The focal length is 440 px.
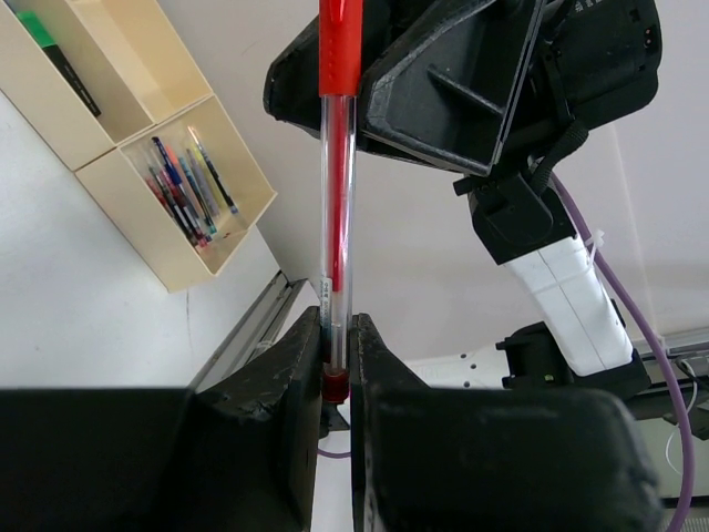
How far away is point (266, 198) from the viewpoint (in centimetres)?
66.0

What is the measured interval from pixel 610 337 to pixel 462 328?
1.441 ft

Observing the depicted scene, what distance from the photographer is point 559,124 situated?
25.1cm

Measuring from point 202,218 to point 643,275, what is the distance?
27.85 inches

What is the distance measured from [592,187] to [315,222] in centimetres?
45.0

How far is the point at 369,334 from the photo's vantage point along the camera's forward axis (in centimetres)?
11.7

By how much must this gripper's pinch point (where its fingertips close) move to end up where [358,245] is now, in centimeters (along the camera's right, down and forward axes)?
(1.3, -6.0, 62.0)

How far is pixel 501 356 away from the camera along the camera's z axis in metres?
0.465

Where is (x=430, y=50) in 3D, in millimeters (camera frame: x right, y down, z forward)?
(22, -65, 128)

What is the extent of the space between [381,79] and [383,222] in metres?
0.632

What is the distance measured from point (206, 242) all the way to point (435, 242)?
36.8 centimetres

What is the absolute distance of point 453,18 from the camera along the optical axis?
0.417ft

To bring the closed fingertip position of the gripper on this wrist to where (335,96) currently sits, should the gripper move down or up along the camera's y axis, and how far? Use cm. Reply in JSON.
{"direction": "up", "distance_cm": 5.8}

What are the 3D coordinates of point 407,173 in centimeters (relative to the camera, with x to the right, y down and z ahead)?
(8.3, -15.3, 68.8)

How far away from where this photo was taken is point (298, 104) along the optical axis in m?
0.126

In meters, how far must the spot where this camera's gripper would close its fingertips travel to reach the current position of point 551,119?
0.192

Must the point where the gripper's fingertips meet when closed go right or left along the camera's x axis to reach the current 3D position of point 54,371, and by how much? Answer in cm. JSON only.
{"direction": "left", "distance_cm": 25.7}

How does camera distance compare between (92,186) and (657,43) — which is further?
(92,186)

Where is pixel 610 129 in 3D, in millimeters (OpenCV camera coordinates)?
(370, -204, 622)

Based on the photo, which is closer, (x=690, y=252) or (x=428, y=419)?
(x=428, y=419)

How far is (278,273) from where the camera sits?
0.772m

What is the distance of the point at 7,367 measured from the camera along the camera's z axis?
1.136 ft

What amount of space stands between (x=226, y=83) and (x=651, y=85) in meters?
0.611

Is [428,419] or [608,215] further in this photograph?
[608,215]

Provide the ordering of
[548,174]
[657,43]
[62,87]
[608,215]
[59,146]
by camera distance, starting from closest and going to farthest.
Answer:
[657,43], [548,174], [62,87], [59,146], [608,215]

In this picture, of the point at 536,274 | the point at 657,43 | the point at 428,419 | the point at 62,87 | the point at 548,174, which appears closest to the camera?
the point at 428,419

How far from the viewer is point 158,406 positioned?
3.3 centimetres
